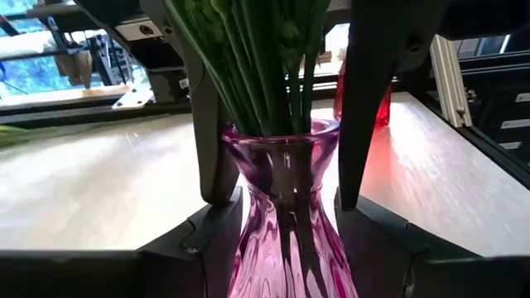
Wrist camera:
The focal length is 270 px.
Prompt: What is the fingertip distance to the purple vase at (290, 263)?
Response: 25 mm

